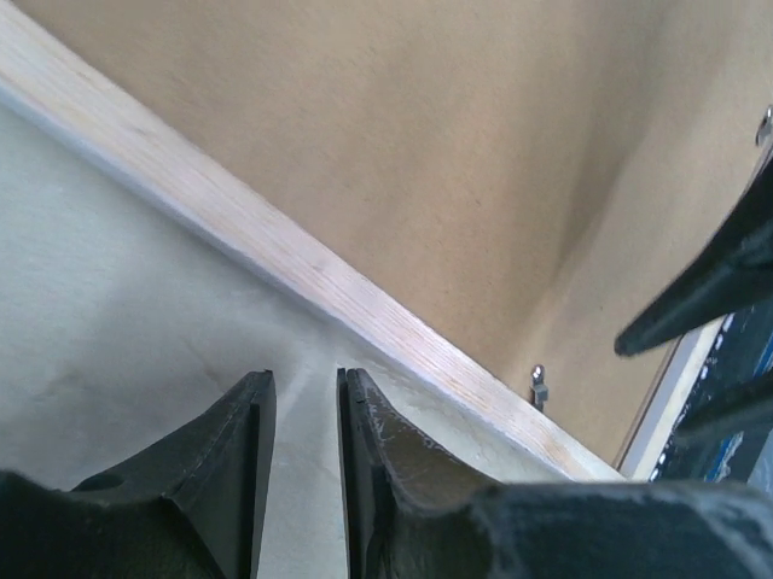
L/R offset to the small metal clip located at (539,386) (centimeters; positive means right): 9.2
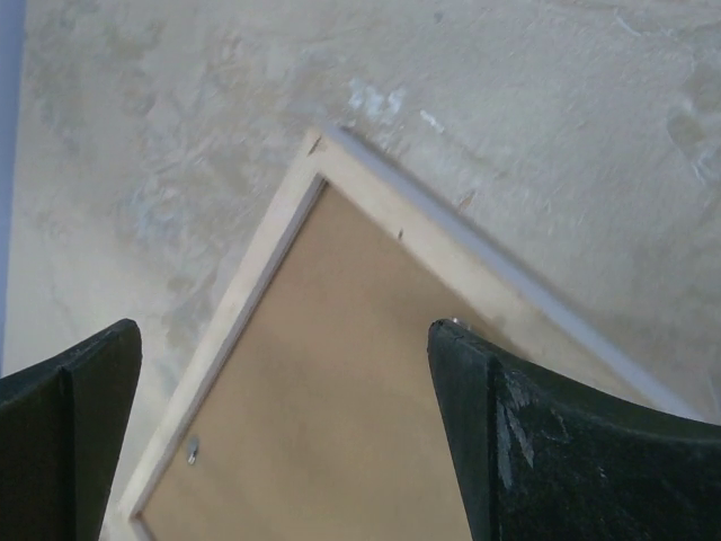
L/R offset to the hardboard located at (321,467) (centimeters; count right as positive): 1.8
